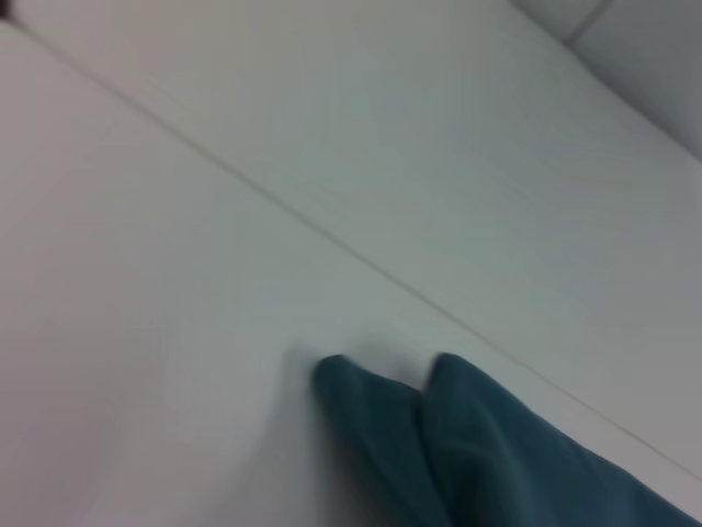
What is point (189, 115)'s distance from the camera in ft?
1.102

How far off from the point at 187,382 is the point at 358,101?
261mm

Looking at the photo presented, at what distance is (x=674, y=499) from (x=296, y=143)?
28.5 cm

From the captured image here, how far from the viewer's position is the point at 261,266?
0.986ft

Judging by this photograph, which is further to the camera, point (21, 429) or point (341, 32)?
point (341, 32)

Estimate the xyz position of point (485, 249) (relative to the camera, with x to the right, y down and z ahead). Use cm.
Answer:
(8.9, -1.1, 42.1)

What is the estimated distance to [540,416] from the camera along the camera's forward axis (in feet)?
1.075

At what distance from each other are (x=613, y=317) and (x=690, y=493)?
0.123m

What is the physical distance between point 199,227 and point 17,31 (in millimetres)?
122

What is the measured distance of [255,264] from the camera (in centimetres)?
29.9

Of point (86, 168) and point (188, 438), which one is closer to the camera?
point (188, 438)

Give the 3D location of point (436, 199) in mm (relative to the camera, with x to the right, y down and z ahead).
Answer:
(59, -44, 424)

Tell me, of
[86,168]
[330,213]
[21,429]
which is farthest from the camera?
[330,213]

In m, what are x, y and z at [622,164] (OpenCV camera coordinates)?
(0.277, -0.103, 0.670)

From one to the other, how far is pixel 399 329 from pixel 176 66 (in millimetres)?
181

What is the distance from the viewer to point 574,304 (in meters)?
0.441

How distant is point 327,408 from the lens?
268mm

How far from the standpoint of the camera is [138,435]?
22.1 centimetres

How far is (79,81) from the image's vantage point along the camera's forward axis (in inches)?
12.06

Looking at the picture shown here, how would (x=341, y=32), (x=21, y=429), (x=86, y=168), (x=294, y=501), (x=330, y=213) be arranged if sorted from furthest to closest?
(x=341, y=32)
(x=330, y=213)
(x=86, y=168)
(x=294, y=501)
(x=21, y=429)

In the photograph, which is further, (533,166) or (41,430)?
(533,166)

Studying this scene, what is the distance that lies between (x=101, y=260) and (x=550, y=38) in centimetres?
70.5

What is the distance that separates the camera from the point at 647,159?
72.4 centimetres
